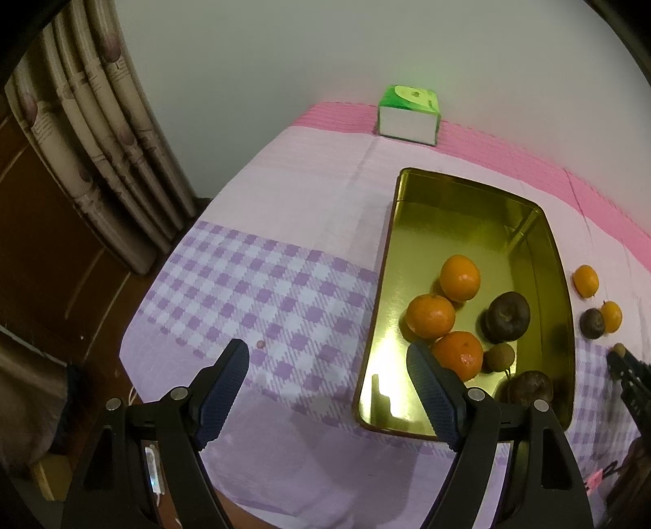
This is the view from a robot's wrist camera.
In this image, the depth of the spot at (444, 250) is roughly 23 centimetres.
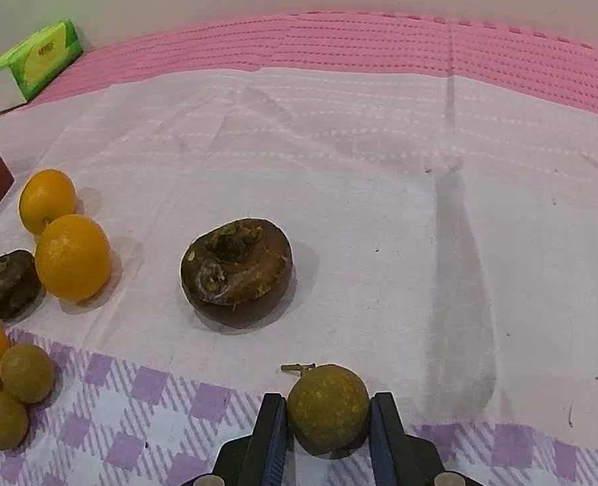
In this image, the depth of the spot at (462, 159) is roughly 20 centimetres.
